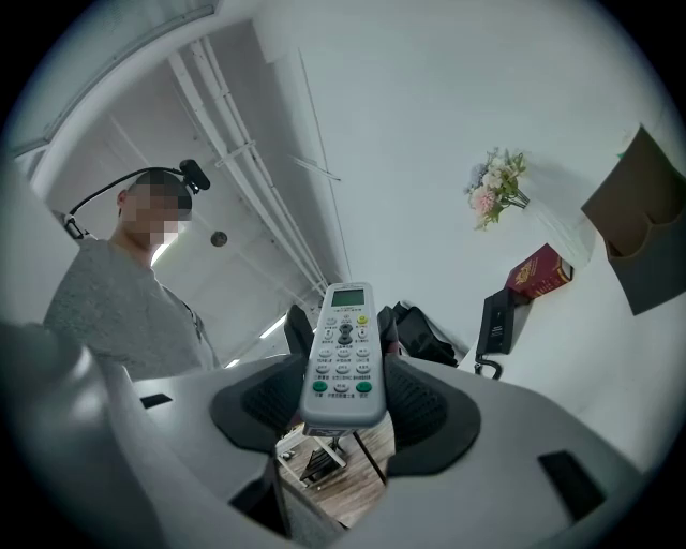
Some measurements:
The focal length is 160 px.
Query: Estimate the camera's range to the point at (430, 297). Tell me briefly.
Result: About 1.25 m.
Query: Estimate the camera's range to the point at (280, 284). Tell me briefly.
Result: About 3.53 m.
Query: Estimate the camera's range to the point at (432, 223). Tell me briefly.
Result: About 0.77 m.
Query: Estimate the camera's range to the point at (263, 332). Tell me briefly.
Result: About 3.89 m.
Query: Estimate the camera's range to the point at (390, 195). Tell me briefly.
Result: About 0.87 m.
